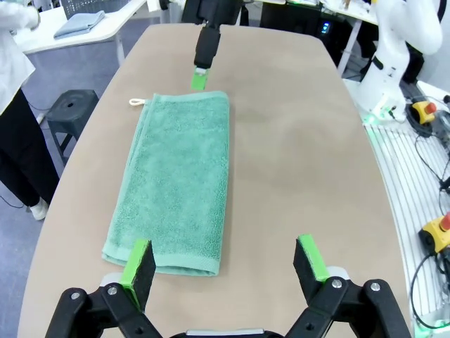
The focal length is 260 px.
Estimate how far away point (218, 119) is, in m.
0.47
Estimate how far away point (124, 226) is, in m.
0.35
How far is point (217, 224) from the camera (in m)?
0.35
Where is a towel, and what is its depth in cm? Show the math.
Pixel: (176, 191)
Edges: (123, 175), (227, 186)
Size in the image = √((227 − 123)² + (186 − 175)²) = 105 px
Real size ≈ 17.2 cm
Distance = focal length × real size ÷ size in the image = 260 × 17.2 ÷ 105 = 42.6 cm
